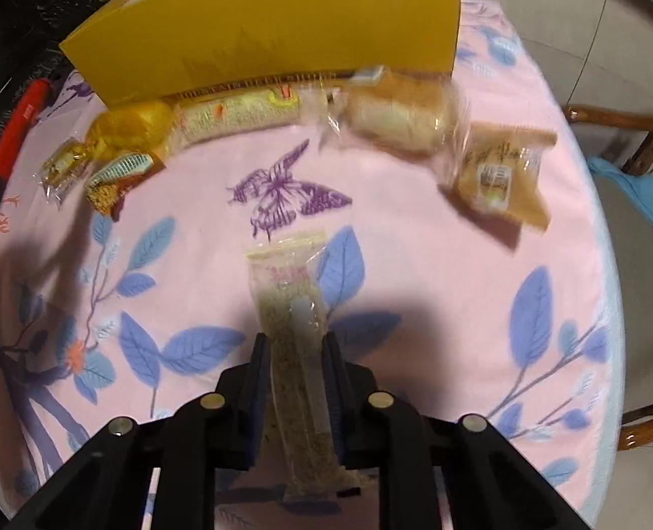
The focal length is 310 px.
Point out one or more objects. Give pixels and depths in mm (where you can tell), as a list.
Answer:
- pink cloth [425,258]: 163 mm
- clear grain bar [295,332]

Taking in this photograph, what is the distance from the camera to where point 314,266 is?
168mm

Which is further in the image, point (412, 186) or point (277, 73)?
point (277, 73)

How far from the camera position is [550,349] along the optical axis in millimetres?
134

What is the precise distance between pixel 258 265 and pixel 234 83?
162 mm

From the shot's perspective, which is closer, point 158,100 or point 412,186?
point 412,186

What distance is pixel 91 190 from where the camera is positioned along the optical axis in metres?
0.175

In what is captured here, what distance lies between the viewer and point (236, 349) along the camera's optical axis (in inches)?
6.13

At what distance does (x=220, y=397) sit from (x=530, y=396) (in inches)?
5.89

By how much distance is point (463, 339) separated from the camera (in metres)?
0.144

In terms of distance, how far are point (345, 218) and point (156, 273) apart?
0.125 metres

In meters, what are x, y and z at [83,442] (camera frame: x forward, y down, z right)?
(0.138, 0.125, -0.165)

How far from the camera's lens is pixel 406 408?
7.6 cm

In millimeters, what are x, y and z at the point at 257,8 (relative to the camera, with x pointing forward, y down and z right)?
(150, -171, -41)

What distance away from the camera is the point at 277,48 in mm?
185

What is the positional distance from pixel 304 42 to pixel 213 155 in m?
0.109

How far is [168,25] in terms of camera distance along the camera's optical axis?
153 mm

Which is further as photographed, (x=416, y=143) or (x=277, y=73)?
(x=277, y=73)
